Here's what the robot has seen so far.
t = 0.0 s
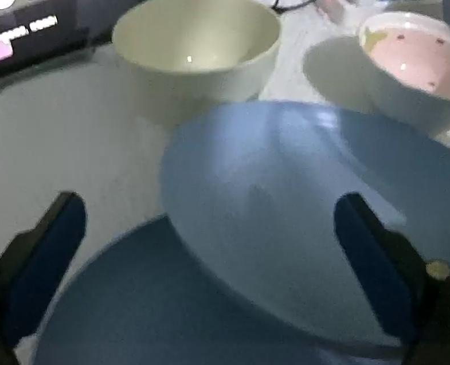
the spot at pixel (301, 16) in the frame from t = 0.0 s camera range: 0.353 m.
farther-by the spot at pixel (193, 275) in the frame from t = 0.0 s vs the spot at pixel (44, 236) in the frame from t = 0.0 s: 0.084 m.
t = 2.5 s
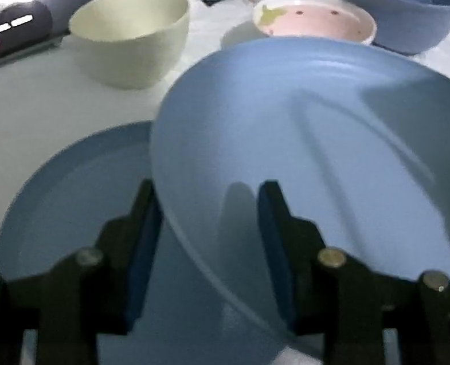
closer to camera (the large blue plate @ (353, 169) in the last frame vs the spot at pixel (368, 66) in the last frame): The large blue plate @ (353, 169) in the last frame.
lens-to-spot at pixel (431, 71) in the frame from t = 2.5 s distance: 0.190 m.
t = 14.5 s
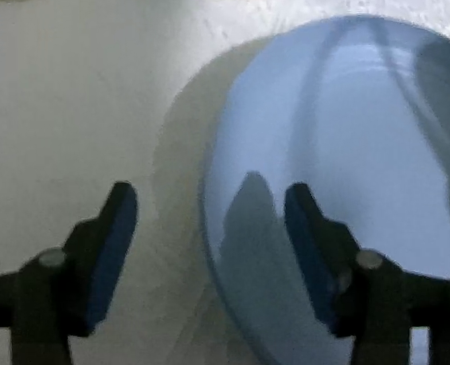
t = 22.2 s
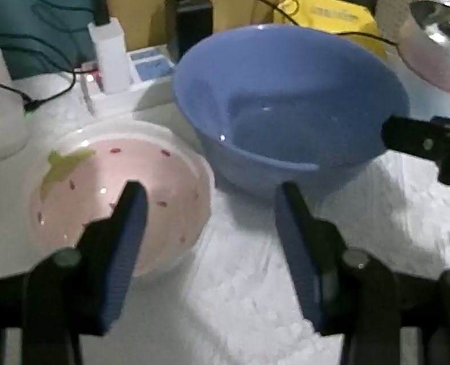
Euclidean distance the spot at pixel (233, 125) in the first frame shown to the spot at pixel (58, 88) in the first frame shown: 0.178 m.
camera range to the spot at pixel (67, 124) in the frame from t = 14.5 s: 0.170 m.
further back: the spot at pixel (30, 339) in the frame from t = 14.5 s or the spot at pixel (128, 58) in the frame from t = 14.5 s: The spot at pixel (128, 58) in the frame from t = 14.5 s.
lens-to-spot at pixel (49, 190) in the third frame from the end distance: 0.222 m.
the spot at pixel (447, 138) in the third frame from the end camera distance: 0.180 m.
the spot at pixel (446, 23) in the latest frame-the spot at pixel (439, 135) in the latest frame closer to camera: The spot at pixel (439, 135) in the latest frame.
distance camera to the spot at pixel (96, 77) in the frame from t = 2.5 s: 0.332 m.
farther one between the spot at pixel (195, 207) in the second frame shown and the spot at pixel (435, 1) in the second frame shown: The spot at pixel (435, 1) in the second frame shown.
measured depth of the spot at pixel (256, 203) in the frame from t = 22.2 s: 0.266 m.
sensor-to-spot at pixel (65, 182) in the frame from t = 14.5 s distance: 0.156 m.
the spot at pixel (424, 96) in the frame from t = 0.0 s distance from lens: 0.190 m.
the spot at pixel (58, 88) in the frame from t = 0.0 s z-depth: 0.278 m.
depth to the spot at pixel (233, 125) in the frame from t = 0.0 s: 0.197 m.
